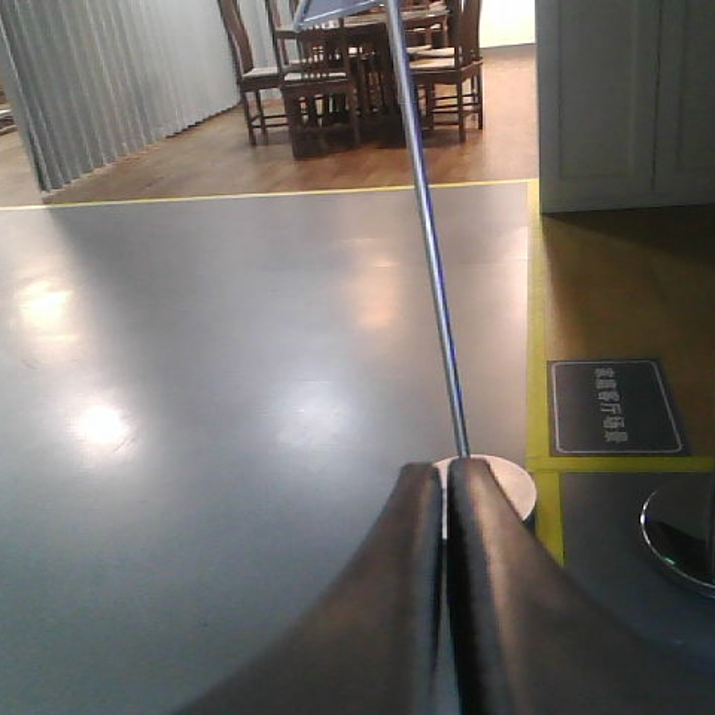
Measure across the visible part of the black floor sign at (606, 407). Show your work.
Real size: about 27.6 cm
Opposite edges: (552, 408), (671, 406)
Size in pixels = sqrt((671 - 552)^2 + (408 - 406)^2) = 119 px
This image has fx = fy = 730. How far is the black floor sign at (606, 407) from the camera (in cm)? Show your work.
Depth = focal length * real size / size in pixels = 730 * 27.6 / 119 = 169.3 cm
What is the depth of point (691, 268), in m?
2.44
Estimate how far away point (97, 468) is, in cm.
175.9
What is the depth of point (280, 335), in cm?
232.1
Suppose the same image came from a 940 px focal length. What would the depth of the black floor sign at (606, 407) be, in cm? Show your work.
Depth = focal length * real size / size in pixels = 940 * 27.6 / 119 = 218.0 cm
